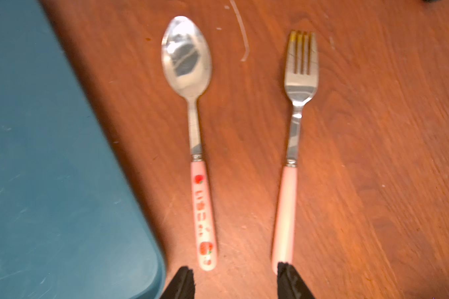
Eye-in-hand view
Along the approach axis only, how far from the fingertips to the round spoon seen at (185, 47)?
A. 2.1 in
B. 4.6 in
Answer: B.
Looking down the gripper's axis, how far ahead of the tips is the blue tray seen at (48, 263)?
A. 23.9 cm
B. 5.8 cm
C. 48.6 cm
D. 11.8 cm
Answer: B.
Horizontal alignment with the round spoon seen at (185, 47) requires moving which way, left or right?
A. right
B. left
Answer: B.
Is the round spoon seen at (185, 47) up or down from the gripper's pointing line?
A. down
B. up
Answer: B.
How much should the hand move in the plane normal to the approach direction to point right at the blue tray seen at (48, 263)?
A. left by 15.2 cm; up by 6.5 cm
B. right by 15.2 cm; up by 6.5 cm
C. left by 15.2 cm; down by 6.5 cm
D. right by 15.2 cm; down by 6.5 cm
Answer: C.
